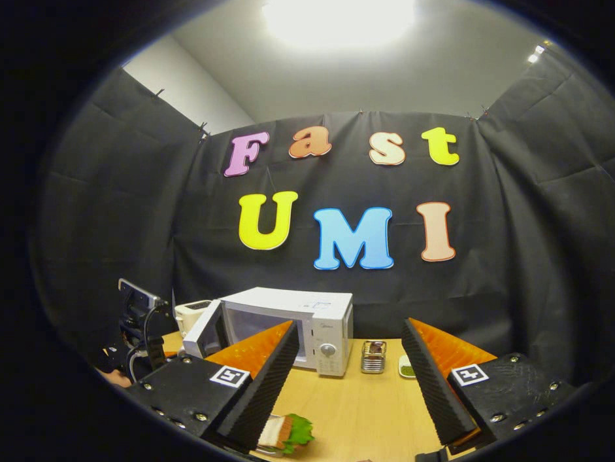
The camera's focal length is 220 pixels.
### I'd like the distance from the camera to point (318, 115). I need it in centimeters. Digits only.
107.7

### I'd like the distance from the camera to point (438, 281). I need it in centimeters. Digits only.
74.1

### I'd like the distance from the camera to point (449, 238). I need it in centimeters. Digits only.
75.9

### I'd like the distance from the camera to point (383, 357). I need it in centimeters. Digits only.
47.1

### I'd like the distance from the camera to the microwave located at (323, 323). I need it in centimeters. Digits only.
48.8

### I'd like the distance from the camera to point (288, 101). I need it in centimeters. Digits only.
209.8

